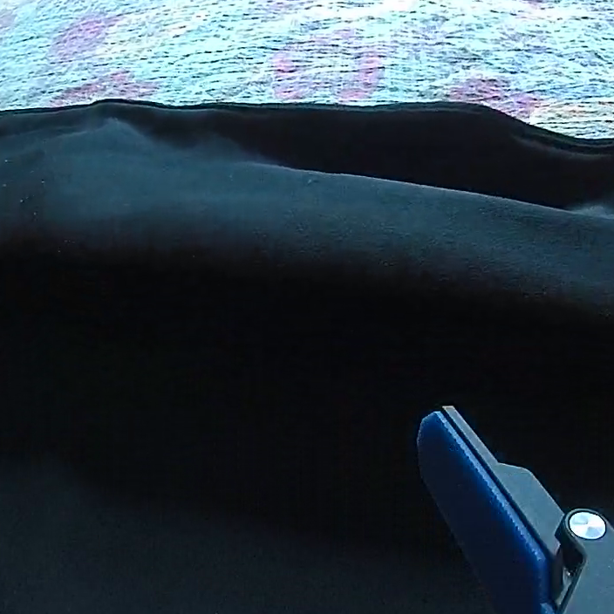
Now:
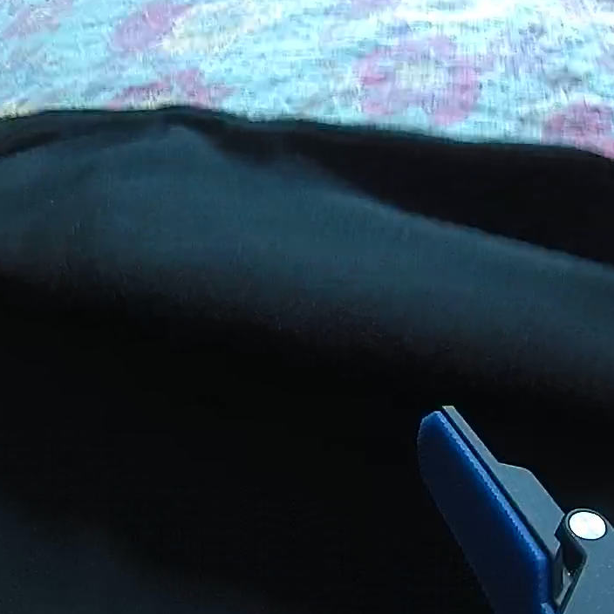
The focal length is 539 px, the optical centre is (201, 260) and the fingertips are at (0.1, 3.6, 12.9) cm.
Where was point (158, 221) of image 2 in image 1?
[100, 194]
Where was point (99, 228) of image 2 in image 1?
[49, 205]
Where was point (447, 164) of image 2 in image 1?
[352, 131]
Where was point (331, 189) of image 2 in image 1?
[248, 158]
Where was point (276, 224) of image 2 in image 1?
[195, 183]
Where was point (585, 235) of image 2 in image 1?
[488, 178]
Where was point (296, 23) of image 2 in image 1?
[218, 26]
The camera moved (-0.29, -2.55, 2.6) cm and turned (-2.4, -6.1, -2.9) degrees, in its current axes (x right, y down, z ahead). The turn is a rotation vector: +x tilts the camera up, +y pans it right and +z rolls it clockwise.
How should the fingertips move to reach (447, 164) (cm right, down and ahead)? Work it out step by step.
Match in image 1: (352, 131)
Lens distortion: noticeable, but triangulation still works here
Corrected for the turn = (352, 131) rotated by (2.4, 6.1, 2.9) degrees = (425, 111)
Disparity in y = 111 - 164 = -53 px
Pixels from centre = 111 - 260 = -149 px
Depth = (focal length * move down - pixels from centre * move ahead) / disparity = (539 * (-2.55) - (-149) * 2.6) / (-53) = (-1374.45 - (-387.4)) / (-53) = -987.05 / (-53) = 18.6 cm
Right of the camera ~ 9.4 cm
Down from the camera ~ -3.6 cm
Offset = (right, down, depth) - fingertips = (9.4, -3.6, 18.6) - (0.1, 3.6, 12.9) = (9.3, -7.2, 5.7) cm
Would the fingertips close on that exact spot? no
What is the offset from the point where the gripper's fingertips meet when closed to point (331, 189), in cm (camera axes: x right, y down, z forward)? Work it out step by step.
Match in image 1: (248, 158)
Lens distortion: small
Corrected for the turn = (248, 158) rotated by (2.4, 6.1, 2.9) degrees = (313, 137)
Disparity in y = 137 - 189 = -52 px
Pixels from centre = 137 - 260 = -123 px
Depth = (focal length * move down - pixels from centre * move ahead) / disparity = (539 * (-2.55) - (-123) * 2.6) / (-52) = (-1374.45 - (-319.8)) / (-52) = -1054.65 / (-52) = 20.3 cm
Right of the camera ~ 5.0 cm
Down from the camera ~ -2.8 cm
Offset = (right, down, depth) - fingertips = (5.0, -2.8, 20.3) - (0.1, 3.6, 12.9) = (4.9, -6.4, 7.4) cm
Would the fingertips close on that exact spot? no
